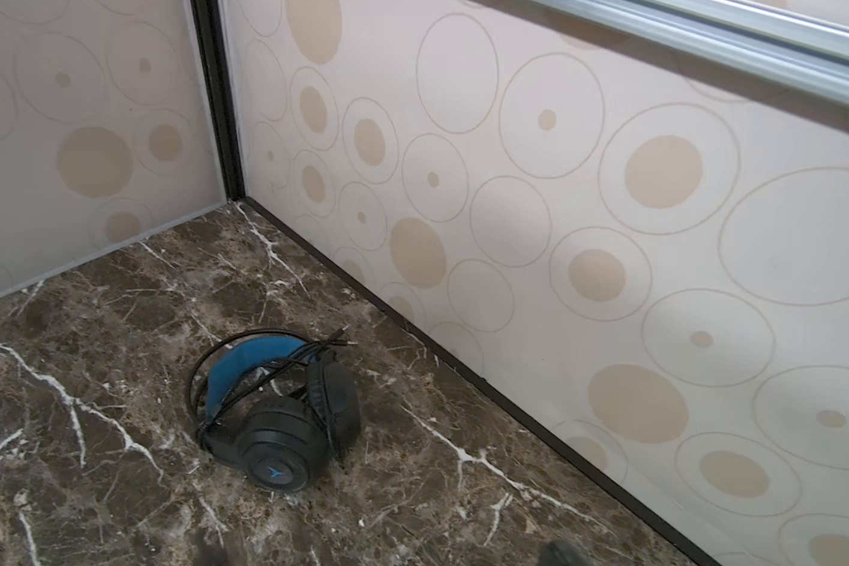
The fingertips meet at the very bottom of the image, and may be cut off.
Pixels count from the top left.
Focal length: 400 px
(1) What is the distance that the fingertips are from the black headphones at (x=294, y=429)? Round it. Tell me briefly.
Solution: 32cm away.
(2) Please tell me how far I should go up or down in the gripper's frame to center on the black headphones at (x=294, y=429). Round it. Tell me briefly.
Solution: Move 17cm down.
